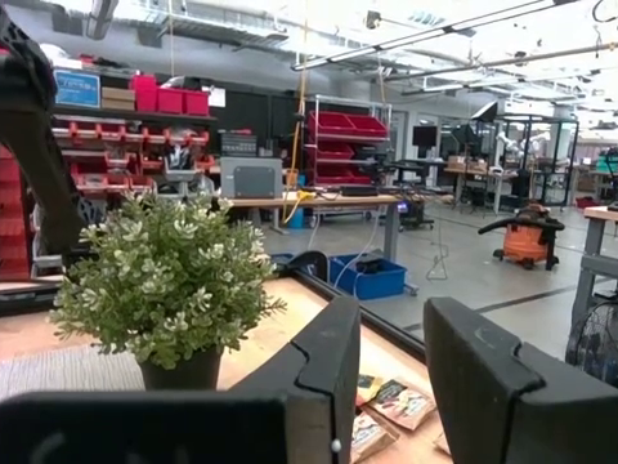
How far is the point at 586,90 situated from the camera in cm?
485.4

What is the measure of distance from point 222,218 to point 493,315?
9.074ft

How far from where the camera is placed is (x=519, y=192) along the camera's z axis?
5.194m

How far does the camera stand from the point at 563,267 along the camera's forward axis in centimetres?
383.2

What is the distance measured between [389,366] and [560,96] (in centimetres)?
574.6

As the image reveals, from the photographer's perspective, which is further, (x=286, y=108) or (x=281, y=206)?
(x=286, y=108)

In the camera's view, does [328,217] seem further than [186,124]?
Yes

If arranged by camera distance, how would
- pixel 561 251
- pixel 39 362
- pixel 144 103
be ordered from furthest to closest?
pixel 561 251, pixel 144 103, pixel 39 362

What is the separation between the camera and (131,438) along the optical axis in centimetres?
3.7

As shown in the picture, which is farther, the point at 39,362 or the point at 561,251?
the point at 561,251

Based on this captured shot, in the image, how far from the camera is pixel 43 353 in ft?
1.782

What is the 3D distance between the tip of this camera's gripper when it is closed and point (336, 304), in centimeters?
2.0

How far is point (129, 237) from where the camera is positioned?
0.359 m

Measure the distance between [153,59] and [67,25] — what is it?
89.4cm

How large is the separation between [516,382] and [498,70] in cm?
595.4

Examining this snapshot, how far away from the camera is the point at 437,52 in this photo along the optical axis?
5116 millimetres

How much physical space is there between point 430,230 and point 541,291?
199.5 centimetres

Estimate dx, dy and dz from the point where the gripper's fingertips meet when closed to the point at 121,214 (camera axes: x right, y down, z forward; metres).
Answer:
(-0.187, -0.035, 0.281)

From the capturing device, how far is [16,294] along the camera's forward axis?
68.1 cm

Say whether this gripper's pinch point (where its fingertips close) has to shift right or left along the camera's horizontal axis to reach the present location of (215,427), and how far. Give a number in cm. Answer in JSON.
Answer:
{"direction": "left", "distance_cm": 2.9}

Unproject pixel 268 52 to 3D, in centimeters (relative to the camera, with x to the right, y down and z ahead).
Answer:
(-50.5, -228.5, 536.8)

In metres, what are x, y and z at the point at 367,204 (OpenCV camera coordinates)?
(0.401, -0.187, 2.801)

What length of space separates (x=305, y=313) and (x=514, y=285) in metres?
3.186

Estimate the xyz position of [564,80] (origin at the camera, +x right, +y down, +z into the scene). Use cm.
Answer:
(320.0, -190.2, 490.2)

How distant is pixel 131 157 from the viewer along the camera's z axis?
2181 mm

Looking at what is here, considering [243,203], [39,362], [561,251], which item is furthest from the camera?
[561,251]

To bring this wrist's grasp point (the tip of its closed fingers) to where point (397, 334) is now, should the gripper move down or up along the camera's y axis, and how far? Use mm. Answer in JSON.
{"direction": "down", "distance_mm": 125}
